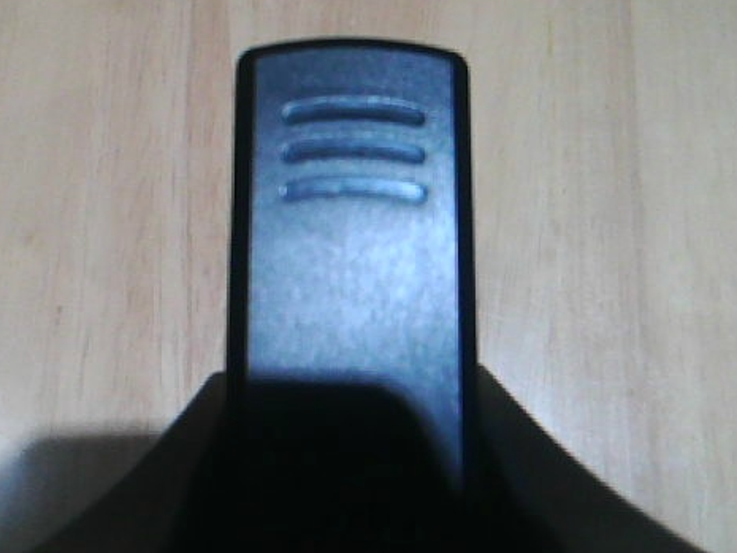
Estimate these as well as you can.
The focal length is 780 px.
**Question:** Pixel (0, 517) farther than pixel (298, 533) by?
**Answer:** 84 millimeters.

**Question:** Pixel (612, 255) farther than pixel (236, 249) by?
**Answer:** 93 millimeters.

**Question:** Pixel (130, 404) farther than pixel (290, 417) by?
**Answer:** 87 millimeters.

**Question:** Give the depth of pixel (167, 379) relative to the camera.
**Answer:** 174 millimeters.

**Question:** Give the 3D distance separating pixel (0, 517) and pixel (236, 249).
**Answer:** 109 millimeters.

